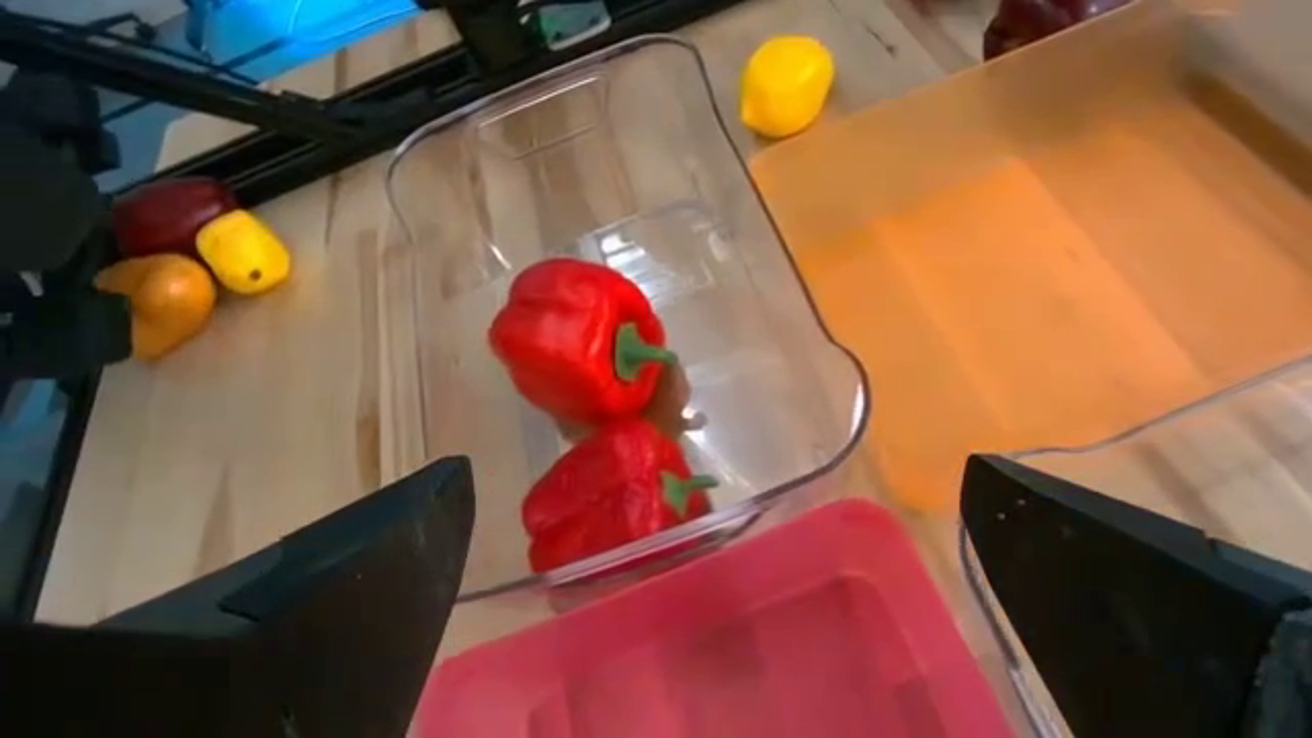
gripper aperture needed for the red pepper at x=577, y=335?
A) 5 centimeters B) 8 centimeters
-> B)
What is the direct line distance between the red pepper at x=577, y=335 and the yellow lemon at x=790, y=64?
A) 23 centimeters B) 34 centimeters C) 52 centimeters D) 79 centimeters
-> A)
